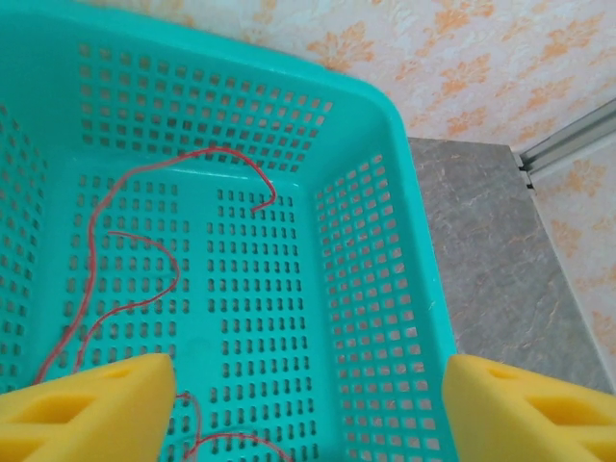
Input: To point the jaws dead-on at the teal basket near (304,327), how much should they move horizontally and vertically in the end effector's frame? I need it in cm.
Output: left: 0.3 centimeters / down: 12.6 centimeters
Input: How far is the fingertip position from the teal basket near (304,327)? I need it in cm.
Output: 20.9 centimeters
